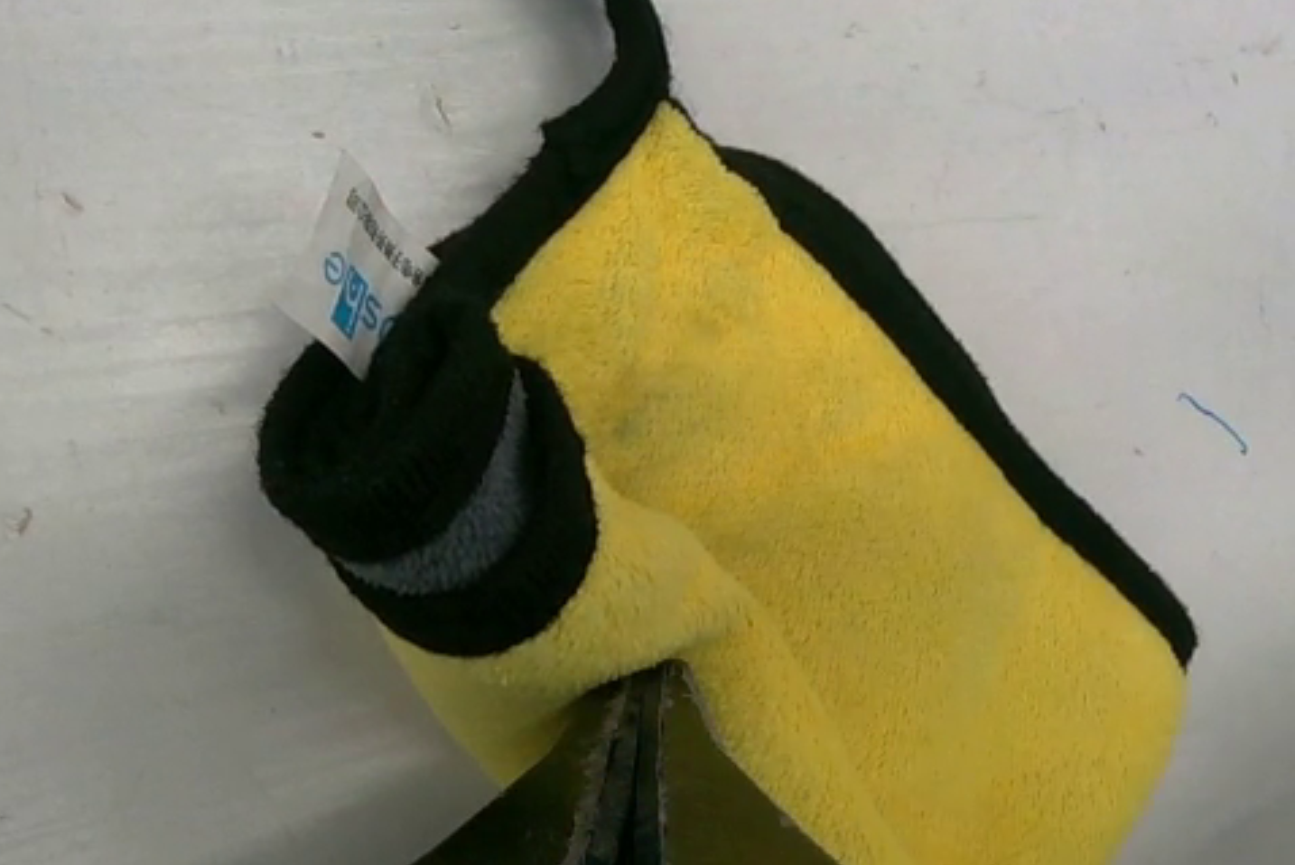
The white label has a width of 1.3 cm.
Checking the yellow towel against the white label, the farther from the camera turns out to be the yellow towel.
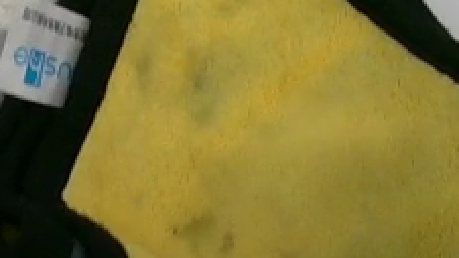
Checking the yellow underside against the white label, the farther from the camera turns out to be the yellow underside.
